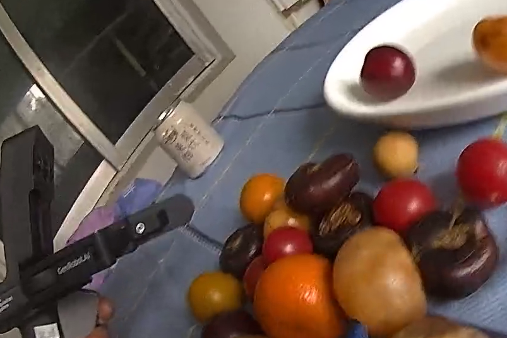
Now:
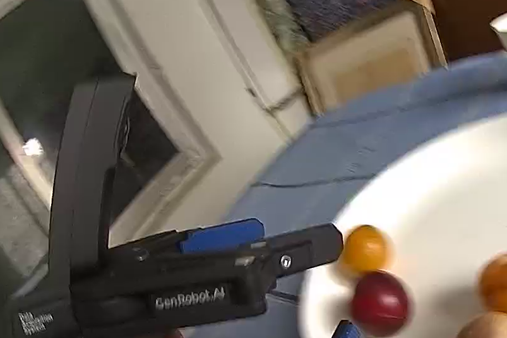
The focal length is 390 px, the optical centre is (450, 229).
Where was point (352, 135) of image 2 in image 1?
[368, 3]
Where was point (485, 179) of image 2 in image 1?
[482, 4]
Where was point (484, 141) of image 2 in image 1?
out of view
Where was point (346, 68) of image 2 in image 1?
out of view
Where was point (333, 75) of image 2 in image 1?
out of view
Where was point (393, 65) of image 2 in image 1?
out of view
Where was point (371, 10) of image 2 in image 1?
out of view
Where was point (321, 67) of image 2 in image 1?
out of view
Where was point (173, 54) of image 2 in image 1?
out of view
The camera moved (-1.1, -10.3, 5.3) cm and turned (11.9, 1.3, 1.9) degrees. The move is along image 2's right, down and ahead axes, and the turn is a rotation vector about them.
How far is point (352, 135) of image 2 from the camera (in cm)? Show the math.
In image 1: (368, 3)
Lens distortion: too large to triangulate
Depth by eye ~ 55.9 cm
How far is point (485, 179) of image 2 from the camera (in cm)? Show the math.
In image 1: (482, 4)
Lens distortion: too large to triangulate
Depth by eye ~ 31.4 cm
